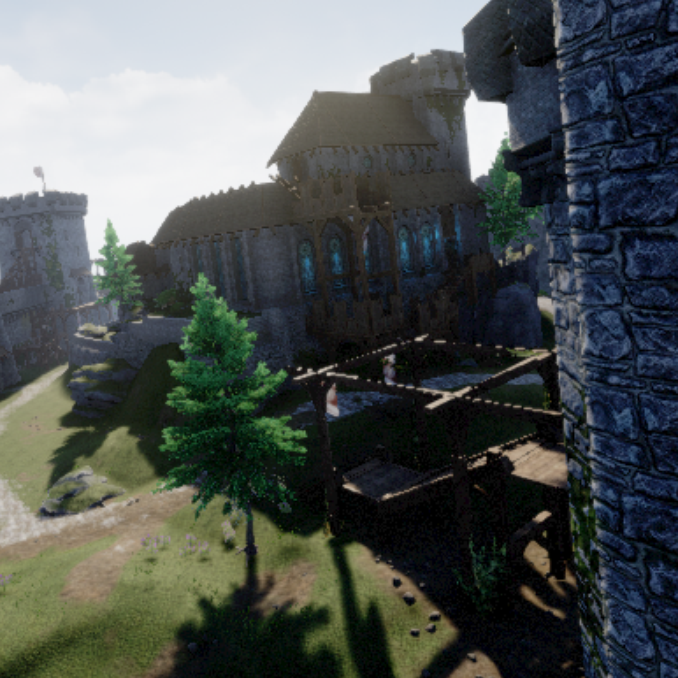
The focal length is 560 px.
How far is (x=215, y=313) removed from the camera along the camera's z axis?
2078cm

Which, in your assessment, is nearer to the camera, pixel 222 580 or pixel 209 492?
pixel 209 492

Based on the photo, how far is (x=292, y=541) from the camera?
23.2 metres

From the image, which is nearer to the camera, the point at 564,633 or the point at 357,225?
the point at 564,633

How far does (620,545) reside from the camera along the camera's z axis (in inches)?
295

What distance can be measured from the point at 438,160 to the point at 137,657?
49499 mm

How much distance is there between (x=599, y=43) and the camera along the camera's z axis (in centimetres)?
617

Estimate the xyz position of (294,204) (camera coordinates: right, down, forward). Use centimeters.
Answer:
(-327, -944, 3828)

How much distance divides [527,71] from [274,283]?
2899 centimetres

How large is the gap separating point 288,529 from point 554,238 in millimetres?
16671

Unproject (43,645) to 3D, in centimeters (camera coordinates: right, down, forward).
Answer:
(-1003, 1024, 1873)

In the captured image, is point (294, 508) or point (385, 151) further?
point (385, 151)

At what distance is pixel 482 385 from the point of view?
60.9 feet

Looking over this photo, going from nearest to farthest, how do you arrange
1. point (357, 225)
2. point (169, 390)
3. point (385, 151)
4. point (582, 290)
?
point (582, 290), point (357, 225), point (169, 390), point (385, 151)

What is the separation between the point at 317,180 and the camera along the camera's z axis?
142 feet

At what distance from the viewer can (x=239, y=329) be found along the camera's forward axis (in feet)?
67.4

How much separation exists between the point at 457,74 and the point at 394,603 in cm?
5195

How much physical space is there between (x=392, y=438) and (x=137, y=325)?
84.9 feet

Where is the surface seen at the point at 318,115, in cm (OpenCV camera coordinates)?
(-188, -1928, 4669)

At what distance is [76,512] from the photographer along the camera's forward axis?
1148 inches

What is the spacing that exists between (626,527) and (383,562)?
15.3m

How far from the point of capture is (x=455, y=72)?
5604 cm

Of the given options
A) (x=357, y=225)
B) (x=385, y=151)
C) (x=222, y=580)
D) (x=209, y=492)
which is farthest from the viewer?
(x=385, y=151)
